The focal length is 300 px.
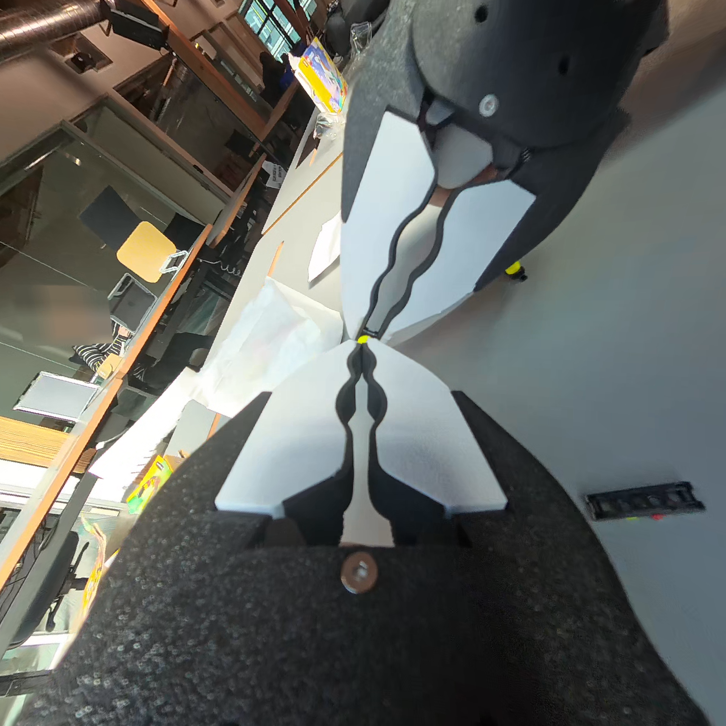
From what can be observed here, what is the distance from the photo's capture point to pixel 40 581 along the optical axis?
109.1 cm

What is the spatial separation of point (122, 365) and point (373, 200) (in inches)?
70.32

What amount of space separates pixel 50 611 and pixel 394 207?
288.9cm

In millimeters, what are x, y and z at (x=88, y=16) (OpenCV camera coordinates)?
(-3069, -3867, 3403)

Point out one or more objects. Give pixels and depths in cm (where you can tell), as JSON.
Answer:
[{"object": "crumpled white paper bag", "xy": [271, 334], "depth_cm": 23.5}, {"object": "round yellow stud", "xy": [364, 339]}, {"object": "long black lego plate", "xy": [644, 505], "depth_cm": 9.9}, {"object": "grey tabletop", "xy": [608, 353], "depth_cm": 13.1}]

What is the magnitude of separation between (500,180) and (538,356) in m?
0.083

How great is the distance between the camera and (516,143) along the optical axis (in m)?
0.107

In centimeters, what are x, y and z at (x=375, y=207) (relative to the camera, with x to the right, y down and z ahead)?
(0.5, -6.3, 12.4)

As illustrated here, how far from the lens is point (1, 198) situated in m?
3.112

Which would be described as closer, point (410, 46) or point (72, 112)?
point (410, 46)

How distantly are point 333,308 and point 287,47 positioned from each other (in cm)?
696.2

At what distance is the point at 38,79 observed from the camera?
3.665 meters

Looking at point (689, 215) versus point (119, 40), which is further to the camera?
point (119, 40)

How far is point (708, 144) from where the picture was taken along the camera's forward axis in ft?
0.468

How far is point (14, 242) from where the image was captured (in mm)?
3064

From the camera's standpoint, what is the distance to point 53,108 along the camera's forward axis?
3699 mm

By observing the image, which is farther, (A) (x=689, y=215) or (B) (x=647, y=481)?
(A) (x=689, y=215)

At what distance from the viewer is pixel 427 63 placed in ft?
0.327
